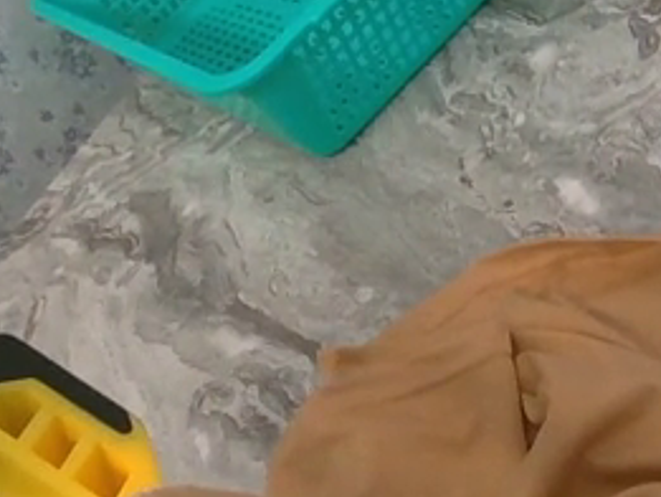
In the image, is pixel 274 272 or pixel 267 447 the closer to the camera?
pixel 267 447

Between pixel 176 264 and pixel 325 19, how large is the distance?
189 mm

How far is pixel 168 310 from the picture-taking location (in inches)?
23.64

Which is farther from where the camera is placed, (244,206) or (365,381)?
(244,206)

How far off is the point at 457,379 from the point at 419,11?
248 mm

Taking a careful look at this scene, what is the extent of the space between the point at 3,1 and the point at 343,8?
1.228 ft

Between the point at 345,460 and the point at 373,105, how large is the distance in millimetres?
247

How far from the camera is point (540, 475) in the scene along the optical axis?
1.234ft

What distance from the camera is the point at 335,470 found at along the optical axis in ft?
1.416

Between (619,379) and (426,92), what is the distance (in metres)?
0.268

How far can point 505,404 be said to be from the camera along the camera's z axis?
0.414m

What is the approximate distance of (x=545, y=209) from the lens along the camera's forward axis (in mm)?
506

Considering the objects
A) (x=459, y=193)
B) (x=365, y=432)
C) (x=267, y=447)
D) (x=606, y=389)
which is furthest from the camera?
(x=459, y=193)

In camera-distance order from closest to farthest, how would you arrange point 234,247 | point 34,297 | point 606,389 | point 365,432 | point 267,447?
1. point 606,389
2. point 365,432
3. point 267,447
4. point 234,247
5. point 34,297

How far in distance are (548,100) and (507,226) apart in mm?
86

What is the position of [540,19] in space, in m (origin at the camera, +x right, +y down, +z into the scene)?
(0.118, -0.133, 0.598)

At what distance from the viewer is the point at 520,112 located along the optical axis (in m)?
0.557

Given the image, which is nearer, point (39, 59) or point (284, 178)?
point (284, 178)

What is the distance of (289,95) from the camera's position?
557 millimetres

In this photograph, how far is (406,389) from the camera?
0.442m

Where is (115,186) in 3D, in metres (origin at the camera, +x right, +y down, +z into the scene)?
(-0.161, -0.046, 0.723)

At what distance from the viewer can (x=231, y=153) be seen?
0.671m

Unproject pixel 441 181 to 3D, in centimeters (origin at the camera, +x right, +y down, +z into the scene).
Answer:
(5.8, -3.6, 55.4)
